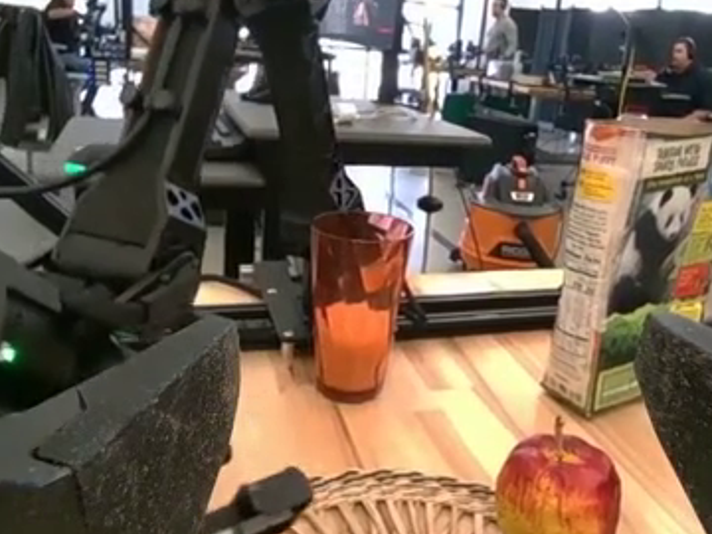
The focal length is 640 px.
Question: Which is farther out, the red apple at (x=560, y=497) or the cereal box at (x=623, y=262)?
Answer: That's the cereal box.

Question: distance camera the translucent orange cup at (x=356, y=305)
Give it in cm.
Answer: Looks like 55.1 cm.

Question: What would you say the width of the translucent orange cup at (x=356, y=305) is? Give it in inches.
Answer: I'd put it at 3.0 in.

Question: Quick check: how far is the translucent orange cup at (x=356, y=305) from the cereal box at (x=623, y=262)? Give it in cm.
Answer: Somewhere around 23.2 cm.

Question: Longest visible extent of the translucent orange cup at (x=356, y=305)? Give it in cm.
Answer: Looks like 16.7 cm.

